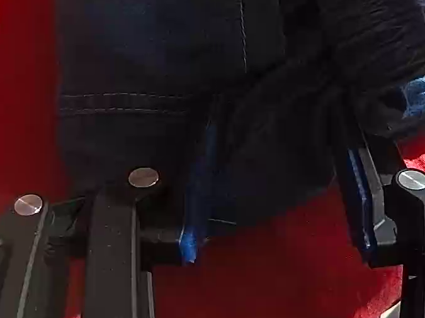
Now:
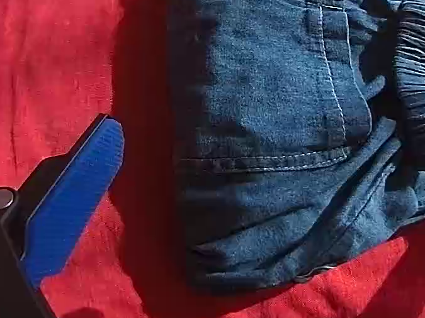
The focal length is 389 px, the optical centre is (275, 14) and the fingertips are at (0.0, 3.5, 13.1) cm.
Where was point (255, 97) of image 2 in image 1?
[139, 8]
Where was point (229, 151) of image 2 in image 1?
[106, 81]
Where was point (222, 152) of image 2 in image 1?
[98, 83]
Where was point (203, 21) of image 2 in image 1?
out of view
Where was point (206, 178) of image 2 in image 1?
[82, 119]
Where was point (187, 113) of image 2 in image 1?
[63, 38]
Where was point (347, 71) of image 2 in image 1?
out of view
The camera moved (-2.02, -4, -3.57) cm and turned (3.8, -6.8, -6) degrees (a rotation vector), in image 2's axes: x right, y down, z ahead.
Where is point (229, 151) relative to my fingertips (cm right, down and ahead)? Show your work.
Match in image 1: (106, 81)
Lens distortion: large, but it mostly cancels out here
Corrected for the turn = (106, 81) rotated by (-3.8, 6.8, 6) degrees = (150, 89)
Shift in x = 150 - 229 = -79 px
Pixels from centre = 150 - 275 = -125 px
Depth = (focal length * move right - pixels from centre * move ahead) / shift = (389 * (-2.02) - (-125) * (-3.57)) / (-79) = (-785.78 - 446.25) / (-79) = -1232.03 / (-79) = 15.6 cm
Right of the camera ≈ -1.9 cm
Down from the camera ≈ 5.8 cm
From the fingertips = (right, down, depth) - fingertips = (-1.9, 5.8, 15.6) - (0.0, 3.5, 13.1) = (-1.9, 2.3, 2.5) cm
If I closed now, would that point be between the fingertips? no
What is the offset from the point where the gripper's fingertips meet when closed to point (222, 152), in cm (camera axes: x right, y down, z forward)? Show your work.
Match in image 1: (98, 83)
Lens distortion: large, but it mostly cancels out here
Corrected for the turn = (98, 83) rotated by (-3.8, 6.8, 6) degrees = (142, 90)
Shift in x = 142 - 222 = -80 px
Pixels from centre = 142 - 275 = -133 px
Depth = (focal length * move right - pixels from centre * move ahead) / shift = (389 * (-2.02) - (-133) * (-3.57)) / (-80) = (-785.78 - 474.81) / (-80) = -1260.59 / (-80) = 15.8 cm
Right of the camera ≈ -2.2 cm
Down from the camera ≈ 5.9 cm
From the fingertips = (right, down, depth) - fingertips = (-2.2, 5.9, 15.8) - (0.0, 3.5, 13.1) = (-2.2, 2.4, 2.7) cm
If I closed now, would that point be between the fingertips? no
